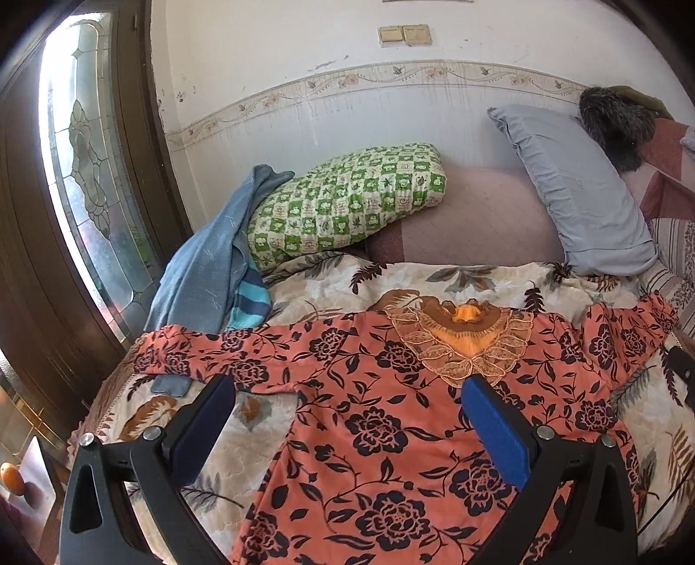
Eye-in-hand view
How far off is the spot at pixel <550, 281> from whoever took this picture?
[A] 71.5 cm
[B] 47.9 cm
B
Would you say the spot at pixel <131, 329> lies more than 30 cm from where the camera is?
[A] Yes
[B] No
A
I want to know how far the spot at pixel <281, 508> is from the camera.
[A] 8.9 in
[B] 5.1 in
A
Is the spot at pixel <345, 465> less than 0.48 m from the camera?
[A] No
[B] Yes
B
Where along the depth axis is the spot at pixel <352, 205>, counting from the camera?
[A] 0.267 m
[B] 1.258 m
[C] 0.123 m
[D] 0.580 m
D
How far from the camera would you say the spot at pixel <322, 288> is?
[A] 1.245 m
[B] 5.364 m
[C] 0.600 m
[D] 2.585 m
C
